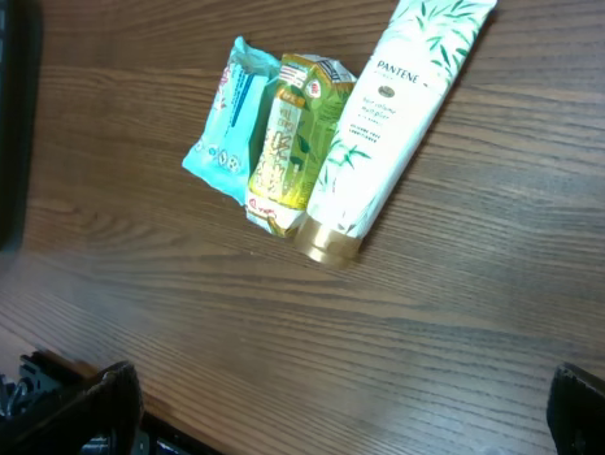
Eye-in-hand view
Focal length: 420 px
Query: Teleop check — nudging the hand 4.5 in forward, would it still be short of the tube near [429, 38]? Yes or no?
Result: Yes
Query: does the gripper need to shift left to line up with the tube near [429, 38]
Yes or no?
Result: No
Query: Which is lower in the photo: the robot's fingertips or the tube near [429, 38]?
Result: The robot's fingertips
